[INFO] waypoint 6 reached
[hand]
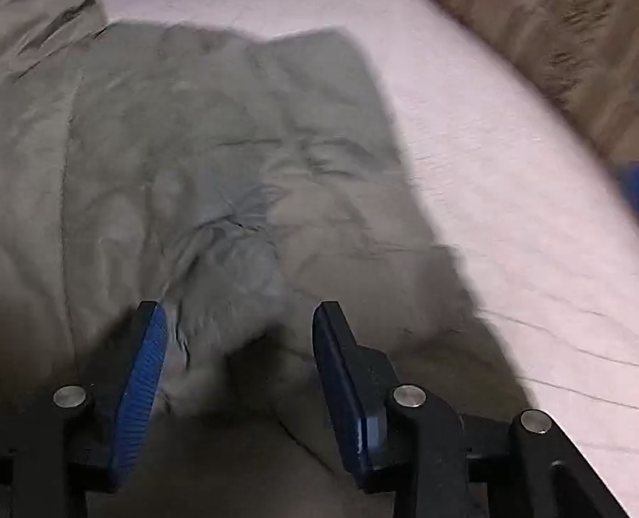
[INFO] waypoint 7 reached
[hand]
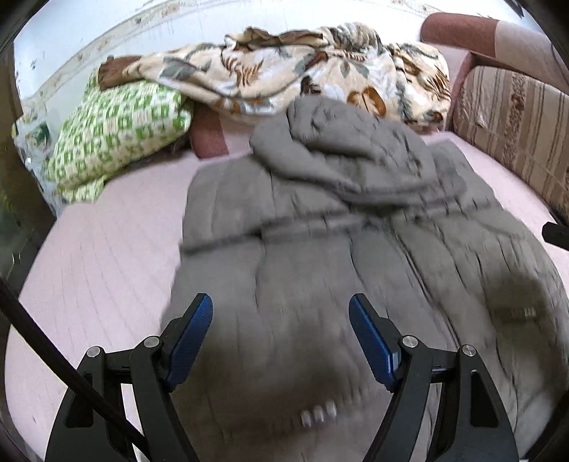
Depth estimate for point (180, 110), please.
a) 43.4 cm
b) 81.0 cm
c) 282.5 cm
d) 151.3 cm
a
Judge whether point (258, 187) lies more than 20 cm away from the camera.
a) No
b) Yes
b
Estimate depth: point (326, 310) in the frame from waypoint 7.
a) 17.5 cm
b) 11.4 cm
a
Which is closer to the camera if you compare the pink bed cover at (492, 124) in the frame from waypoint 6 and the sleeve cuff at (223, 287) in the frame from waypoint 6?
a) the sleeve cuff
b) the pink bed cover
a
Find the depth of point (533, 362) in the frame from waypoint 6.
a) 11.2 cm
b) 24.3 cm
b
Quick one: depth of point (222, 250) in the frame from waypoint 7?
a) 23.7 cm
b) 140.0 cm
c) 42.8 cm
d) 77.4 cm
a
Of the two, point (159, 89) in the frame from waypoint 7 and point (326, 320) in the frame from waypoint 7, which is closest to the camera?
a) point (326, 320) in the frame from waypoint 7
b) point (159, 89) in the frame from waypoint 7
a
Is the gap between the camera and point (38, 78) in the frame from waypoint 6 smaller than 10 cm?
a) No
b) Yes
a
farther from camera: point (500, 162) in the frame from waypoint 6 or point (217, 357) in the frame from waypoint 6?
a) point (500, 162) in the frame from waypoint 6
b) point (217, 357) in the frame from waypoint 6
a
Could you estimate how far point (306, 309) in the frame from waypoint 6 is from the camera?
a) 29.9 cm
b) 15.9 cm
b
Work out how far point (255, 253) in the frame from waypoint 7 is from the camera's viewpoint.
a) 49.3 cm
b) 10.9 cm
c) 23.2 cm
c
